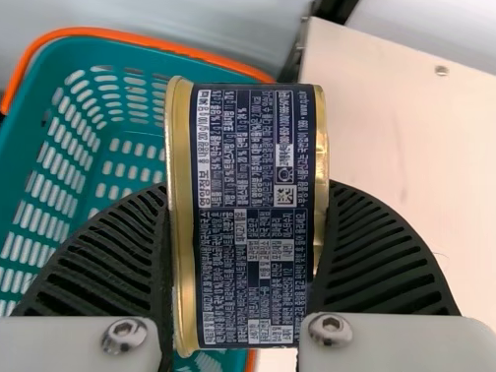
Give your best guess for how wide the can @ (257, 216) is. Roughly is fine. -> 0.05 metres
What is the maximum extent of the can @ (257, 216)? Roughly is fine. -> 0.08 metres
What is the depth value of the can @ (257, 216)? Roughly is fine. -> 0.12 metres
